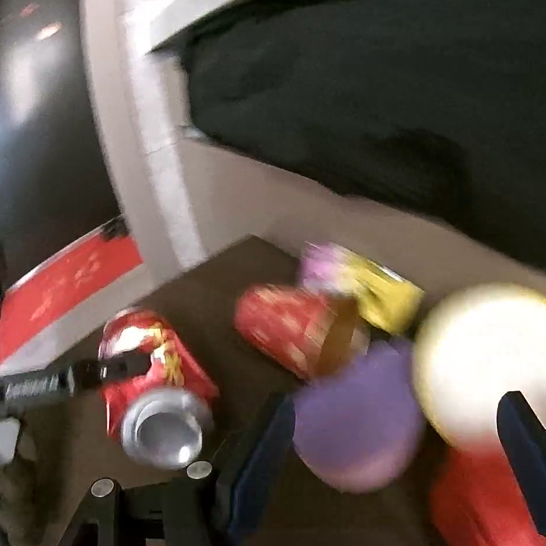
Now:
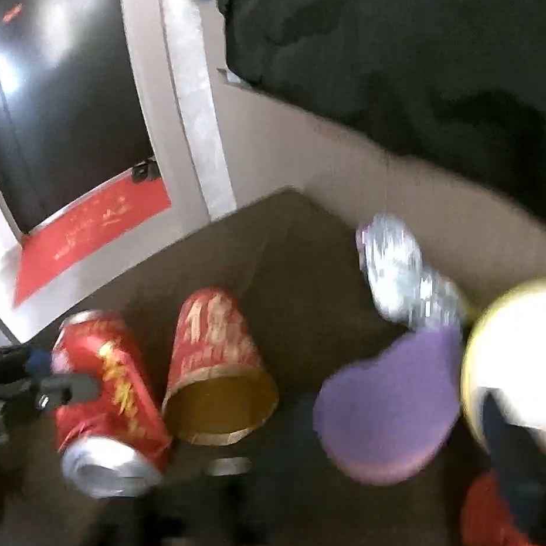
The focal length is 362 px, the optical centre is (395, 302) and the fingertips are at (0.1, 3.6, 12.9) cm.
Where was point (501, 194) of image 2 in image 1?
[437, 218]
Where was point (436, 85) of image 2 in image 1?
[366, 128]
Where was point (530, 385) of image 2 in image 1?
[489, 383]
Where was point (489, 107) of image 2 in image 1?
[417, 145]
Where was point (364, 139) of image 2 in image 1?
[314, 183]
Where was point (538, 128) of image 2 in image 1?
[460, 159]
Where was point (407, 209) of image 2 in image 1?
[358, 242]
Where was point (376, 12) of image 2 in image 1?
[313, 66]
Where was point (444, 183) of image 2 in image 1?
[387, 215]
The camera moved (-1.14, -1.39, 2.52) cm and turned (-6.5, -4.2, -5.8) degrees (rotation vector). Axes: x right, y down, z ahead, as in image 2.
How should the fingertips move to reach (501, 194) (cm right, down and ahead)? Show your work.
Same point in image 1: (437, 218)
Lens distortion: too large to triangulate
Estimated depth ~ 20.5 cm
Right of the camera ~ 6.4 cm
Down from the camera ~ -6.5 cm
Offset = (right, down, depth) - fingertips = (6.4, -6.5, 20.5) - (0.1, 3.6, 12.9) = (6.3, -10.1, 7.6) cm
Between the fingers? no
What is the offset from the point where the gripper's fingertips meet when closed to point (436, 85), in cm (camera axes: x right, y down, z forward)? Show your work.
Same point in image 1: (366, 128)
Lens distortion: too large to triangulate
Estimated depth ~ 17.0 cm
Right of the camera ~ 2.2 cm
Down from the camera ~ -11.8 cm
Offset = (right, down, depth) - fingertips = (2.2, -11.8, 17.0) - (0.1, 3.6, 12.9) = (2.1, -15.4, 4.1) cm
Between the fingers? no
